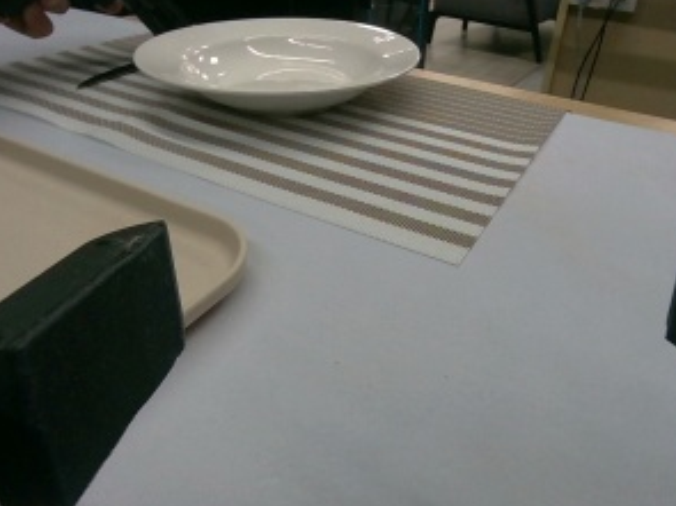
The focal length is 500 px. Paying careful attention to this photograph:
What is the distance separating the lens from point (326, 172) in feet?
0.97

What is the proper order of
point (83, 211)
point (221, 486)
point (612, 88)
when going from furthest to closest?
1. point (612, 88)
2. point (83, 211)
3. point (221, 486)

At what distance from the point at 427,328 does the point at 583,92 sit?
4.778 ft

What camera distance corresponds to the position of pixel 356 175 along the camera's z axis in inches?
11.58

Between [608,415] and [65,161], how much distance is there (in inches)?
11.32

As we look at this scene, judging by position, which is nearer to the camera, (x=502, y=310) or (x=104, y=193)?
(x=502, y=310)

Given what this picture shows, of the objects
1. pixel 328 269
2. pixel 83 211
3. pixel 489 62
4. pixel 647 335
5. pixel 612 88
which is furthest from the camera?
pixel 489 62

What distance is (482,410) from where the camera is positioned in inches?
6.28

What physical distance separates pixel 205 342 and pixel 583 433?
0.14 metres

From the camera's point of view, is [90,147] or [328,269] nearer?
[328,269]

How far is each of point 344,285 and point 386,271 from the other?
20 millimetres

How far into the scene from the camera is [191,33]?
0.43 m

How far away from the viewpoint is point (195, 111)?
0.38 meters

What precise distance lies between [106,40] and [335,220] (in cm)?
43.1

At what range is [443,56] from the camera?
3016 millimetres

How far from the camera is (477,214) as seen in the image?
0.840 ft

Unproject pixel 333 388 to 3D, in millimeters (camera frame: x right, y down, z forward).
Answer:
(-1, 46, 171)

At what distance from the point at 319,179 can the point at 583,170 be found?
162 mm

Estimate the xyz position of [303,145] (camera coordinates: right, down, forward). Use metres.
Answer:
(-0.021, -0.070, 0.328)

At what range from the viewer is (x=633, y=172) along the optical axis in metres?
0.29

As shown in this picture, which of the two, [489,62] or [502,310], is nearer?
[502,310]

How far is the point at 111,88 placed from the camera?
41.9 centimetres

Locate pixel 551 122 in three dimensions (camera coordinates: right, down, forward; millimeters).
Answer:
(160, -98, 357)
